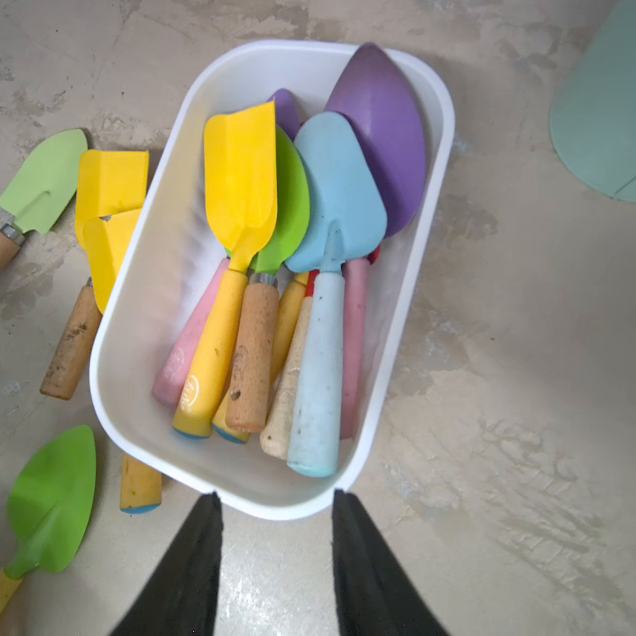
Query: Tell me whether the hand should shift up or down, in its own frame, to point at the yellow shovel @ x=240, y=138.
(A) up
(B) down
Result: A
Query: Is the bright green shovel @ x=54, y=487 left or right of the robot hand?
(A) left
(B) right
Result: A
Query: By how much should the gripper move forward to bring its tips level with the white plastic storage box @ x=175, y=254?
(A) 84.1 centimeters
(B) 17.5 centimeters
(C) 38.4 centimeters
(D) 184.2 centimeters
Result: B
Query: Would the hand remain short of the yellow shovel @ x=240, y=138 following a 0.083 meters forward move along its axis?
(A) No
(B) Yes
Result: B
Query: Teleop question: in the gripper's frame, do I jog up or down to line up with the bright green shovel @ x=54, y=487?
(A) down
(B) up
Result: A
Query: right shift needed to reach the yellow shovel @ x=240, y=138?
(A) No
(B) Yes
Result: A
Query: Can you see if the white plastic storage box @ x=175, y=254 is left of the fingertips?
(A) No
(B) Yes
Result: B
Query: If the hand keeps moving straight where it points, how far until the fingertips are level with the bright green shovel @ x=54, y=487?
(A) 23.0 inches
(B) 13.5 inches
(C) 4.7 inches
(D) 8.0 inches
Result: C
